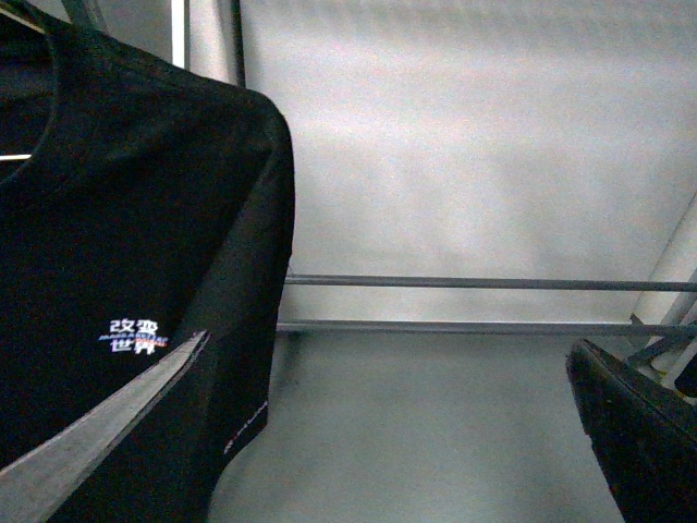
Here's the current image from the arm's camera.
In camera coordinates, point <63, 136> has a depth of 230 millimeters.
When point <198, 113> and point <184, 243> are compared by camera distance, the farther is point <184, 243>.
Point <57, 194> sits 247 millimeters from the camera.
